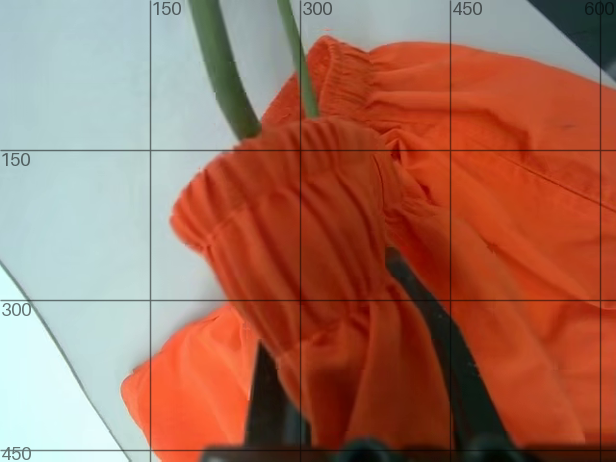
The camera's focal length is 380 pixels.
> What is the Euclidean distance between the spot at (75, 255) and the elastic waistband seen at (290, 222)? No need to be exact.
Close to 29 centimetres.
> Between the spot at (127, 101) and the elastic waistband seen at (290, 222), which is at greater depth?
The spot at (127, 101) is further away.
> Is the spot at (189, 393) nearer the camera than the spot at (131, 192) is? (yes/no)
yes
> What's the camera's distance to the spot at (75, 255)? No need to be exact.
It's 30 centimetres away.
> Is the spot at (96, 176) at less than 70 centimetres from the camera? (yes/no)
yes
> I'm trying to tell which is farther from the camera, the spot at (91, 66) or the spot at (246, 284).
That's the spot at (91, 66).
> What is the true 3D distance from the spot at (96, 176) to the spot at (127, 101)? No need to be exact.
The distance is about 6 centimetres.
